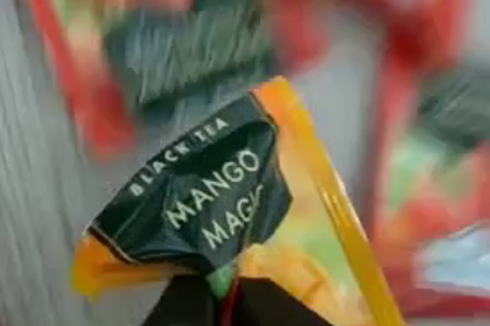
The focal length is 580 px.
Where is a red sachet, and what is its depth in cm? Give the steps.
Position in the image: (478, 123)
Edge pixels: (463, 316), (485, 64)
Size in pixels = √((485 − 463)² + (316 − 64)²) = 253 px
Physical size ≈ 7.2 cm
Depth = focal length × physical size ÷ size in pixels = 580 × 7.2 ÷ 253 = 16.5 cm
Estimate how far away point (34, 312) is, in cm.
12.7
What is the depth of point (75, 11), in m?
0.129
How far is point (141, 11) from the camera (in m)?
0.133
